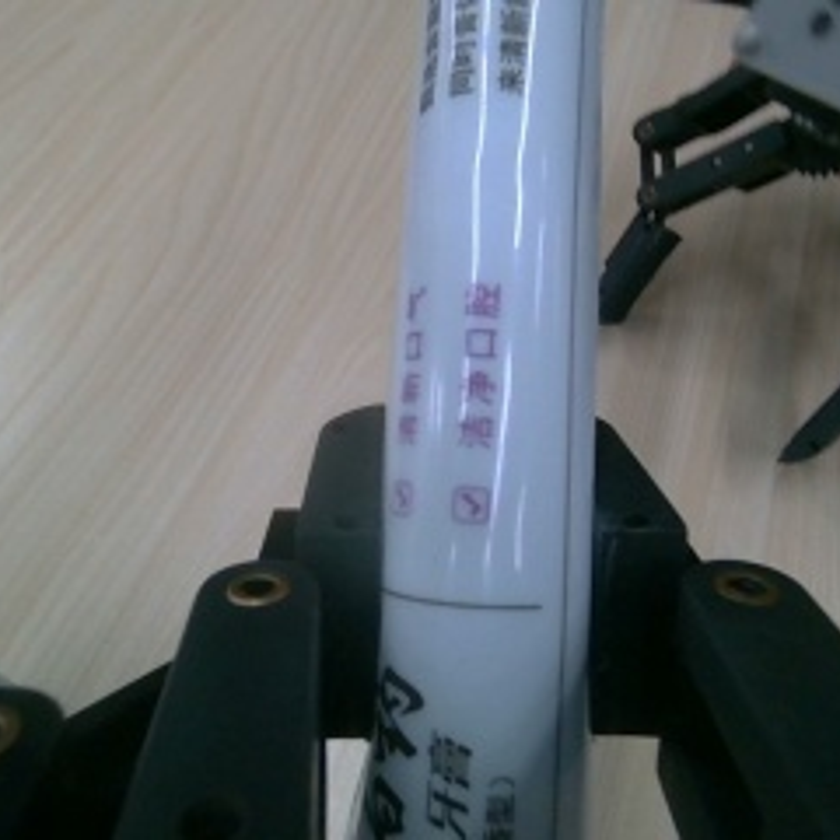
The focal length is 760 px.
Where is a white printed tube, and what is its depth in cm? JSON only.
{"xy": [488, 467], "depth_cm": 7.4}
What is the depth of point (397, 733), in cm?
7.6
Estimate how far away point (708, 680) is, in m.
0.065
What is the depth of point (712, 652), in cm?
6.5
